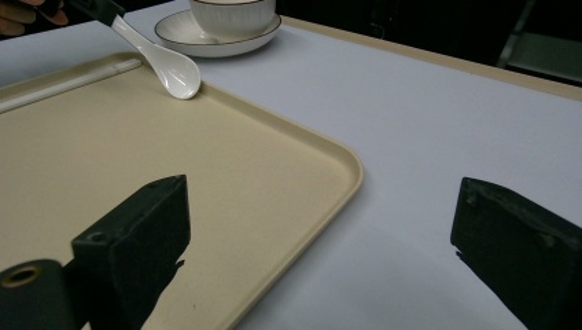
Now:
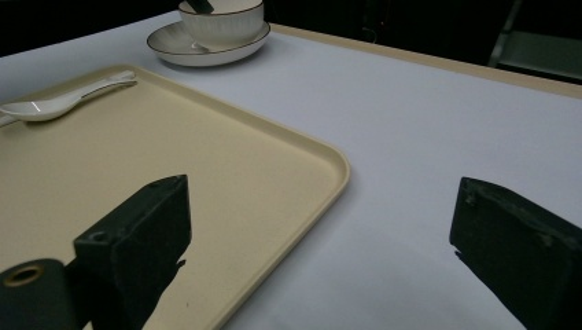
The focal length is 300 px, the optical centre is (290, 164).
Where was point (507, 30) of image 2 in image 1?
[517, 32]
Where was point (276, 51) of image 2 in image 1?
[287, 44]
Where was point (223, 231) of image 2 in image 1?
[231, 230]
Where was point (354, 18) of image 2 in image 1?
[363, 13]
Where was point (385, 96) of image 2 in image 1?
[398, 96]
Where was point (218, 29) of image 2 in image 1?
[229, 20]
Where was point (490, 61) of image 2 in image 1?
[499, 61]
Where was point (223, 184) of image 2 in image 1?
[231, 181]
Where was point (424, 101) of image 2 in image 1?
[439, 102]
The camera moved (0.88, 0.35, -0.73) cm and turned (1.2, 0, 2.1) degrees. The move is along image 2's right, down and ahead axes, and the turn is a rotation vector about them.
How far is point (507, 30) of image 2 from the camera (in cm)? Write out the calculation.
In image 1: (517, 32)
Lens distortion: small
Without the rotation = (517, 32) rotated by (-1.2, 0, -2.1) degrees = (510, 31)
Parallax in x = 510 - 507 = 3 px, too small to triangulate
Depth: about 133.3 cm
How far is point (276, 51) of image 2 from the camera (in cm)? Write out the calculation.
In image 1: (287, 44)
Lens distortion: small
Without the rotation = (287, 44) rotated by (-1.2, 0, -2.1) degrees = (283, 51)
Parallax in x = 283 - 276 = 7 px, too small to triangulate
Depth: about 44.8 cm
